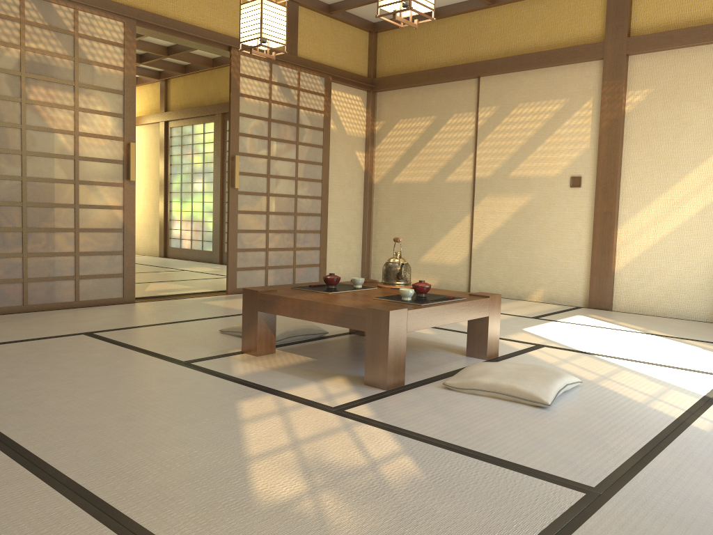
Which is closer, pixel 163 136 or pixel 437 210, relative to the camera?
pixel 437 210

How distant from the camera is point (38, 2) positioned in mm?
4351

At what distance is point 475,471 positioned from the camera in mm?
1838

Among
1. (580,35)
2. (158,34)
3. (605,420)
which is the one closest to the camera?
(605,420)

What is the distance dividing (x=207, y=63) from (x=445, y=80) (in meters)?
4.17

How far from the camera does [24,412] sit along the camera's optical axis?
88.2 inches

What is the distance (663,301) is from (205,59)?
22.9ft

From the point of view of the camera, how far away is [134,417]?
223cm

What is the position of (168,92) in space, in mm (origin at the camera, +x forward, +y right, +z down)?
(10027, -3047, -2844)

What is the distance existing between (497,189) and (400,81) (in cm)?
172

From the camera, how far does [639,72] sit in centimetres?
530

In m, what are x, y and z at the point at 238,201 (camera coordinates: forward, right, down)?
(5.80, -1.11, -0.62)

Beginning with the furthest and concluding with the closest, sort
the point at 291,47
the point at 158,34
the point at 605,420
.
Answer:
the point at 291,47
the point at 158,34
the point at 605,420

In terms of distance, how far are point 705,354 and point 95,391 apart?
336 centimetres

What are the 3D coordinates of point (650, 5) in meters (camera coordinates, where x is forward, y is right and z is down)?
(5.22, 2.49, -2.22)

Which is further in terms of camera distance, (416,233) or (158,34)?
(416,233)

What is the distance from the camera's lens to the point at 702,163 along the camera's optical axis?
501cm

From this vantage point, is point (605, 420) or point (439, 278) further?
point (439, 278)

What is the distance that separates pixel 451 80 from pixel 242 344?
14.1 ft

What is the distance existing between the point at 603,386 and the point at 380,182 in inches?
186

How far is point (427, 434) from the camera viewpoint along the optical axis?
84.6 inches

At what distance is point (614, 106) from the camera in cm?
538

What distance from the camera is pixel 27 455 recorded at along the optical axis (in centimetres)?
186
